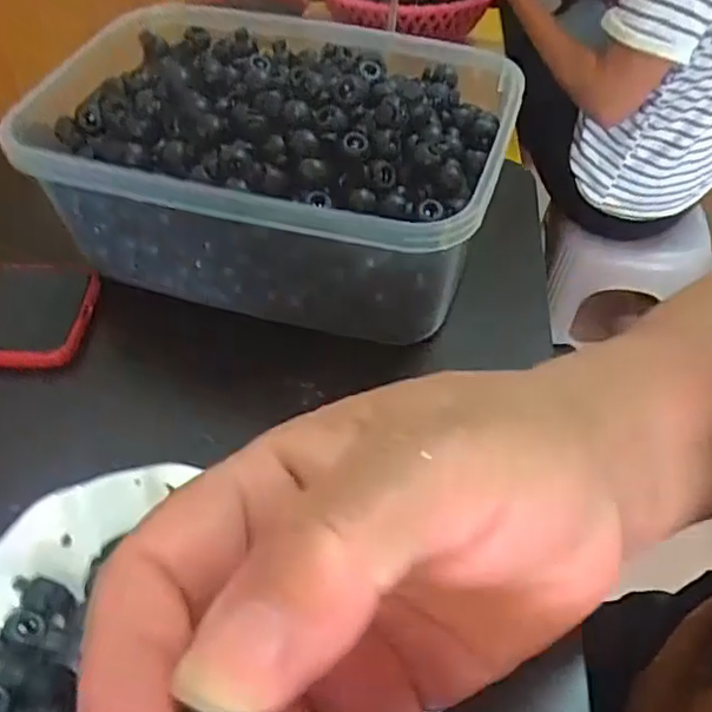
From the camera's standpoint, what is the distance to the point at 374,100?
1.084ft

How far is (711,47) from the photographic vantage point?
32.02 inches

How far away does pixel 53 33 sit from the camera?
2.610ft

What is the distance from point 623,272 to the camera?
3.592ft

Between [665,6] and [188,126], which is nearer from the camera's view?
[188,126]

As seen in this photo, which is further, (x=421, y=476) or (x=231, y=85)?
(x=231, y=85)

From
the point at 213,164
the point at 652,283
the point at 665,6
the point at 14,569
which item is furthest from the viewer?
the point at 652,283

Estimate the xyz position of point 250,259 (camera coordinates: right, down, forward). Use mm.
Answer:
(-52, -47, 338)

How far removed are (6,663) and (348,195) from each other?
0.232 metres

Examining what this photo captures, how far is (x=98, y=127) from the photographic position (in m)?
0.352

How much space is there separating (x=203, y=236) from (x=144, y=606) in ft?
0.824

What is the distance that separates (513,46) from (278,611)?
3.747 feet

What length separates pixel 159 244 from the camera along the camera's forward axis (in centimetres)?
35.3

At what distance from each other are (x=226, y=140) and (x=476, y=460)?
246mm

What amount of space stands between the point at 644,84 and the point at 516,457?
1.051 meters

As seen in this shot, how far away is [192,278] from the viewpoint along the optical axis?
36.2cm

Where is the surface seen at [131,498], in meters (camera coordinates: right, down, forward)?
(-0.091, 0.057, 0.275)

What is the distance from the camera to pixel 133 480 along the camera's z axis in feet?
0.914

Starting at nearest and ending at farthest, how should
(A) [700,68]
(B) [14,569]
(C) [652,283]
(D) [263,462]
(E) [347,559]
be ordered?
(E) [347,559] < (D) [263,462] < (B) [14,569] < (A) [700,68] < (C) [652,283]

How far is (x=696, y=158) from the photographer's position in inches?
37.23

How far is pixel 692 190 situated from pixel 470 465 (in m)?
1.037

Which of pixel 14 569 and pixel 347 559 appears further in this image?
pixel 14 569

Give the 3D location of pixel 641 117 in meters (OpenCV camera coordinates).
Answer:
(0.379, -0.316, 0.914)
